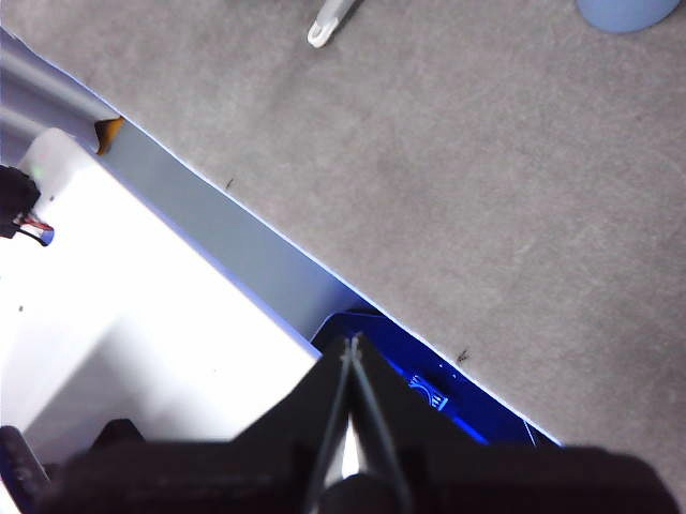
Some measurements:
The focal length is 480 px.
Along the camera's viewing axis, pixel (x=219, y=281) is 369 mm out.
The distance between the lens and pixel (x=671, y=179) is 258 mm.
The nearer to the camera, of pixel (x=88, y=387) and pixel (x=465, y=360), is pixel (x=465, y=360).
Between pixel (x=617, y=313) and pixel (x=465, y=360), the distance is 83 mm.
